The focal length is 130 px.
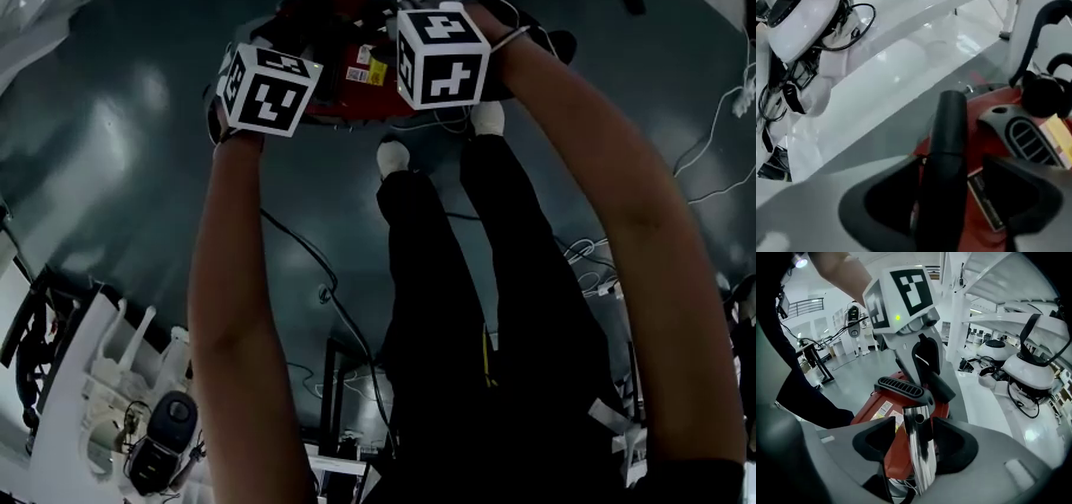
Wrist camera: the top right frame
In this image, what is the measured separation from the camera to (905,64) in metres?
0.876

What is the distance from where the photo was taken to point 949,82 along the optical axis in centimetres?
62.1

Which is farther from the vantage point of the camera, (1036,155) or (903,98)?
(903,98)

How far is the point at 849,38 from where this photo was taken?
0.350 metres

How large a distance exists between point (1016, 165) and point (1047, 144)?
0.042m

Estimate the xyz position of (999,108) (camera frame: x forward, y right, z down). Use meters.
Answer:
(0.107, 0.077, -0.013)

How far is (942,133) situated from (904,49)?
1011mm

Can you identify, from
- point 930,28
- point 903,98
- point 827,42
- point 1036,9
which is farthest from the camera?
point 930,28

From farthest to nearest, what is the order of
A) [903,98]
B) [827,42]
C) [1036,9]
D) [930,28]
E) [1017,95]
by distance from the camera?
[930,28] → [903,98] → [827,42] → [1017,95] → [1036,9]

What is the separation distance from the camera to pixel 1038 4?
0.048 meters

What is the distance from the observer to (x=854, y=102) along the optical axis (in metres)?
0.919

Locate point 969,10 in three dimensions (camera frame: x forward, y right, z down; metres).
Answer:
(0.903, 0.484, -1.099)

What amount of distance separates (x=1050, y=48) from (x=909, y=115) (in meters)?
0.931

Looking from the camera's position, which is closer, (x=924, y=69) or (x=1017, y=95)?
(x=1017, y=95)

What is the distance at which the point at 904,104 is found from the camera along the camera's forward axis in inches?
30.89

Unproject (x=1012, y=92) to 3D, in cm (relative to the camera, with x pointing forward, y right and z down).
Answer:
(15.0, 13.4, -4.2)

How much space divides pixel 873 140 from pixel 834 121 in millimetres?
464

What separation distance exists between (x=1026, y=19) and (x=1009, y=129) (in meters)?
0.096

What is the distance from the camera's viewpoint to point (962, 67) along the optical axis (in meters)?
0.625

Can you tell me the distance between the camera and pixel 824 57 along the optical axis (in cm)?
32.2

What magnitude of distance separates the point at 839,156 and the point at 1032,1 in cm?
82.8

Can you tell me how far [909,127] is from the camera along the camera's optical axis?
624mm

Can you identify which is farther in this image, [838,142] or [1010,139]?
[838,142]
